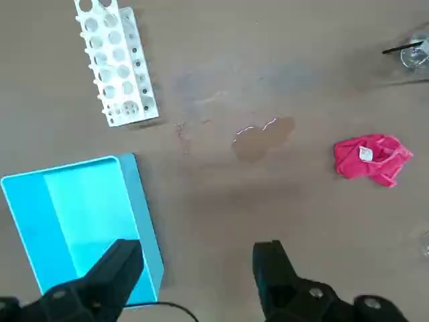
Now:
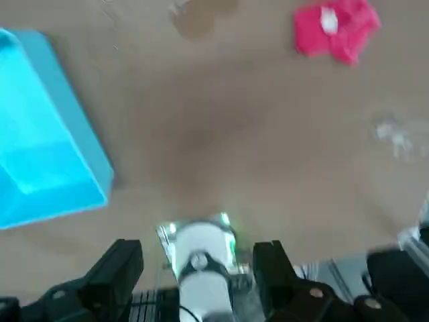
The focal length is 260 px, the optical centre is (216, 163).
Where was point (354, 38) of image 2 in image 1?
[390, 167]
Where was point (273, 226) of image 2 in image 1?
out of view
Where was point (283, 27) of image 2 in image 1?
[325, 155]
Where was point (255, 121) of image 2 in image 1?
[300, 233]
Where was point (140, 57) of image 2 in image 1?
[203, 174]
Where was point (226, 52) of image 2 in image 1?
[275, 173]
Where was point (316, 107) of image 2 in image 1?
[360, 224]
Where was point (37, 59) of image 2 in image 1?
[127, 175]
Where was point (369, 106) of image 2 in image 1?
[415, 226]
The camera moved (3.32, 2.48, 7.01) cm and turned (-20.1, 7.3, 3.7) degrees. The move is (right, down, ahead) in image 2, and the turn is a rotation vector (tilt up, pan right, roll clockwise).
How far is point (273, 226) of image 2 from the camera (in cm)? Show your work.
Match in image 1: out of view, so can't triangulate
Estimated depth ~ 73.9 cm
